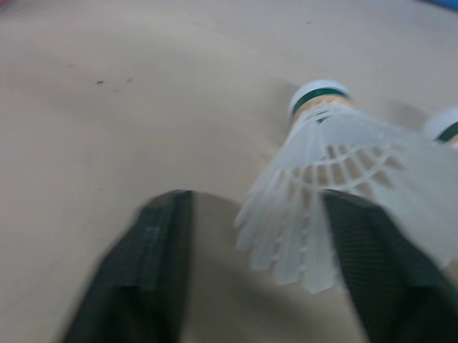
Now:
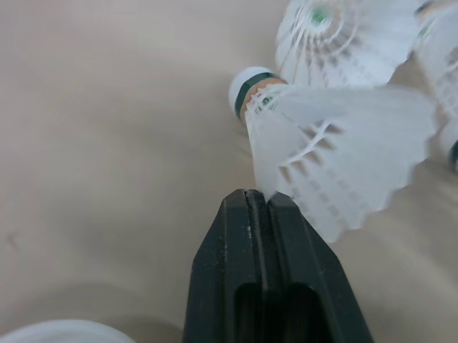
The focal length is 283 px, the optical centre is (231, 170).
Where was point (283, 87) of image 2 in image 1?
moved
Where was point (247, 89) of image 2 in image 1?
moved
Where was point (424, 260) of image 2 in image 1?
out of view
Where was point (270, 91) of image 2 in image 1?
moved
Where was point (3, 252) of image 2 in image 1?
out of view
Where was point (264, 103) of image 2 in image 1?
moved
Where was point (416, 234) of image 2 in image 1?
out of view
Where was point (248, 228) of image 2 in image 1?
on the gripper
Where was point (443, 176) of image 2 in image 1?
out of view
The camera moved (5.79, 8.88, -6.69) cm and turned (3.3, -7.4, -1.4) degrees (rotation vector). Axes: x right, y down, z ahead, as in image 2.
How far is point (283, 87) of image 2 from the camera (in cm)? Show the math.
Match in image 1: it moved, so can't triangulate
Estimated depth ≈ 12.3 cm
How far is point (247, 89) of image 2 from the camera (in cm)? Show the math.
Match in image 1: it moved, so can't triangulate
Estimated depth ≈ 12.5 cm
